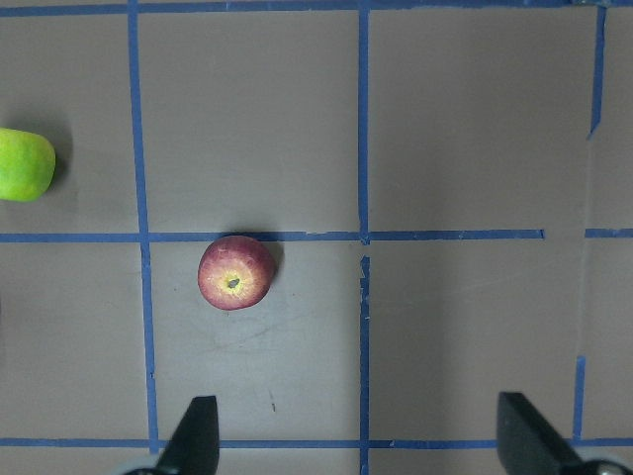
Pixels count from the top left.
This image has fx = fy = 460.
From the camera's point of view, is pixel (x=290, y=384) more than 400 mm away? (yes/no) yes
depth of the green apple @ (x=21, y=165) 440 mm
Guess how far the red apple @ (x=234, y=274) is from the lens. 445 mm
distance the red apple @ (x=234, y=274) and the green apple @ (x=21, y=165) 228 mm
Does pixel (x=503, y=157) fall at a range of less than 1000 mm from the camera? (yes/no) yes
More than 220 mm between the camera and pixel (x=383, y=415)? (yes/no) yes
